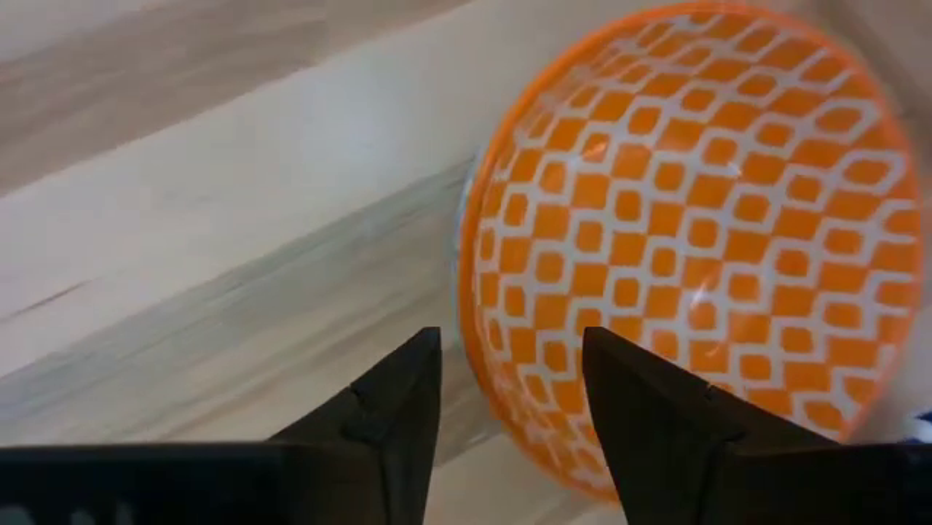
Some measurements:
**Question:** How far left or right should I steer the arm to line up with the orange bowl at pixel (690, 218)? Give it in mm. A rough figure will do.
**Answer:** 64 mm right.

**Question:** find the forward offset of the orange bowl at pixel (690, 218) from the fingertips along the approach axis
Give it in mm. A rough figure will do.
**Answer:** Approximately 59 mm.

